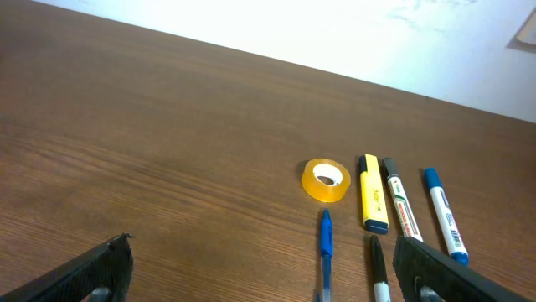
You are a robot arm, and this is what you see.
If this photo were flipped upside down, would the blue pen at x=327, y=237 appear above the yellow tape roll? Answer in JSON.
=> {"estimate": "yes"}
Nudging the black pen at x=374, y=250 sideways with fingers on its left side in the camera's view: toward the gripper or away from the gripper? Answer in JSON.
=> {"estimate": "away from the gripper"}
